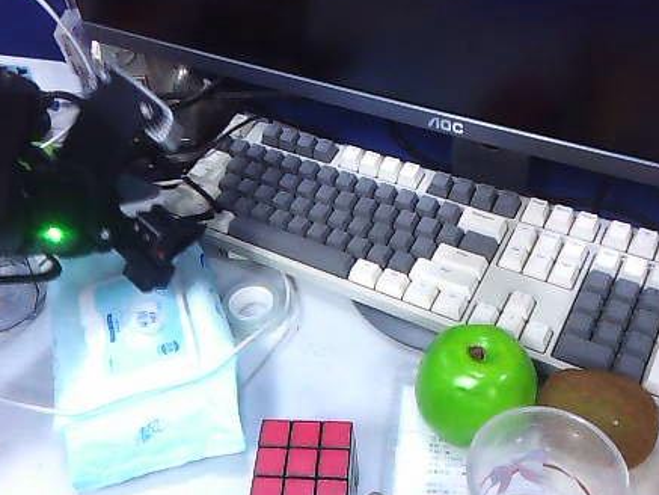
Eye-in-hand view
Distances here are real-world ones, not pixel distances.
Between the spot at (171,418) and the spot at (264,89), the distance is 342 millimetres.
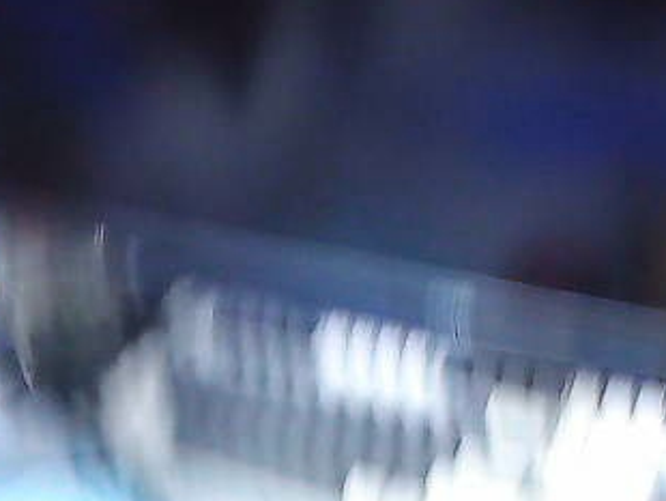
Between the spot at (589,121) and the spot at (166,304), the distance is 414 millimetres.
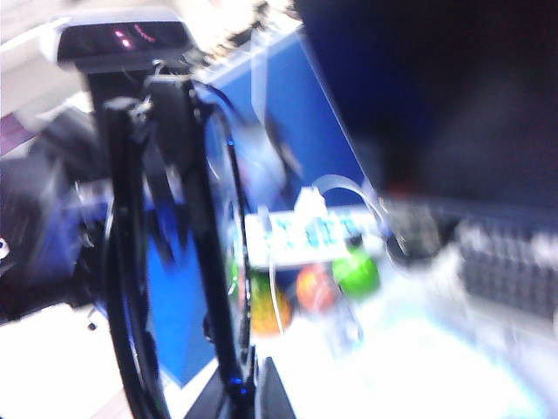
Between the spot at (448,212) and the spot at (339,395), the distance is 306 millimetres.
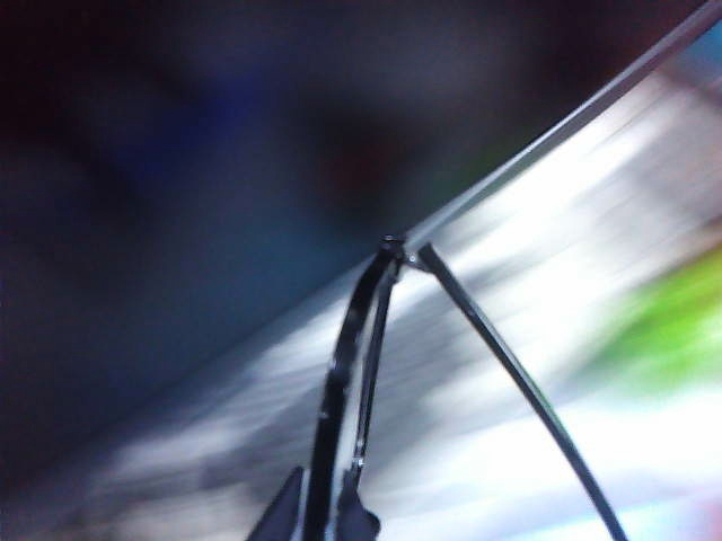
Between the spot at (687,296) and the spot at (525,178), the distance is 138 millimetres.
